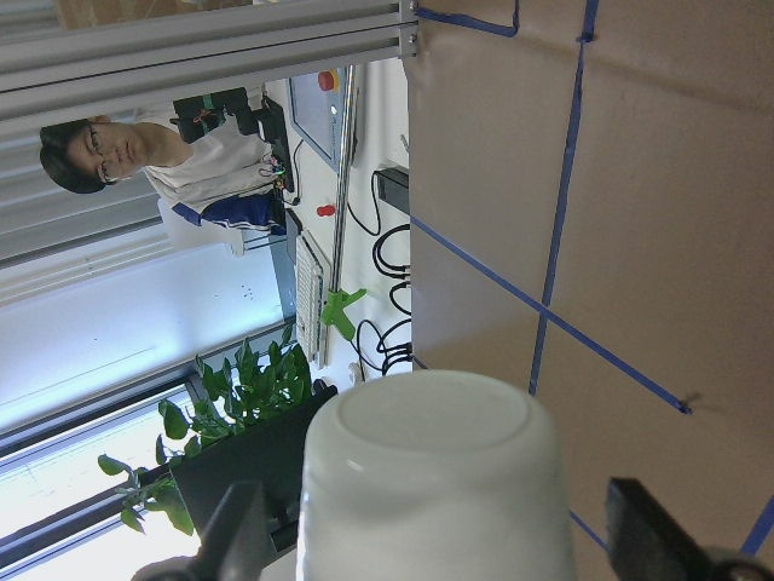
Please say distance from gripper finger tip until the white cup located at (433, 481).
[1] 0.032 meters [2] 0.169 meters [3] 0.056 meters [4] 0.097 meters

[3]

